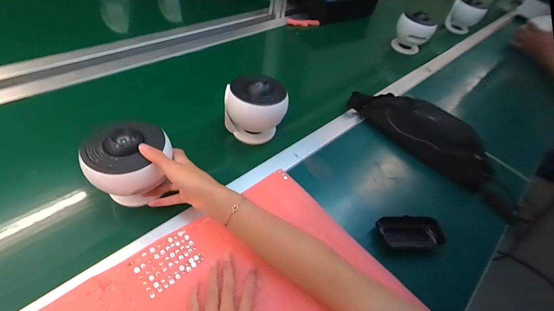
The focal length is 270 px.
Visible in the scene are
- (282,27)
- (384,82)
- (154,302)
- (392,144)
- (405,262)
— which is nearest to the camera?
(154,302)

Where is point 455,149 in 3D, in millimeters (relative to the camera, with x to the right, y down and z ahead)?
(323, -12, 484)

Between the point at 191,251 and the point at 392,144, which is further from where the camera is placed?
the point at 392,144

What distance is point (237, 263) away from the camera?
0.37 metres

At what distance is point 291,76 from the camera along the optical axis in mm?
1036

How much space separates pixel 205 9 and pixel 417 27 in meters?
0.93

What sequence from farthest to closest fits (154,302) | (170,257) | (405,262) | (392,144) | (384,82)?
1. (384,82)
2. (392,144)
3. (405,262)
4. (170,257)
5. (154,302)

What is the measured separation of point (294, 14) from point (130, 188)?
937 millimetres

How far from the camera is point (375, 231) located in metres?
0.44

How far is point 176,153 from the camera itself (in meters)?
0.42

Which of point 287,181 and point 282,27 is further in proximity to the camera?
point 282,27

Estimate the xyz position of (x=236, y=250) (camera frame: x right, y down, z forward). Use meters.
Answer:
(-0.057, 0.136, 0.381)

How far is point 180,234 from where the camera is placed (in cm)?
39.0

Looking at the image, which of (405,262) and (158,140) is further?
(405,262)

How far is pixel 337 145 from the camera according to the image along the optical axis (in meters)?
0.54

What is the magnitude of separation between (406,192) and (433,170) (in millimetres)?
83

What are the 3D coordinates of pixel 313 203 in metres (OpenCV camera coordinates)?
(0.060, 0.080, 0.443)

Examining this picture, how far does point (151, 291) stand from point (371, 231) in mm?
335

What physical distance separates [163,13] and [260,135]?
804 mm

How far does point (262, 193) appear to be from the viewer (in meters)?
0.46

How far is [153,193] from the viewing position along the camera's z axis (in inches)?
16.67

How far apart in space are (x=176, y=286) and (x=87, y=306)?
0.327 feet

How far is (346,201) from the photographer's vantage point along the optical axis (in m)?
0.48
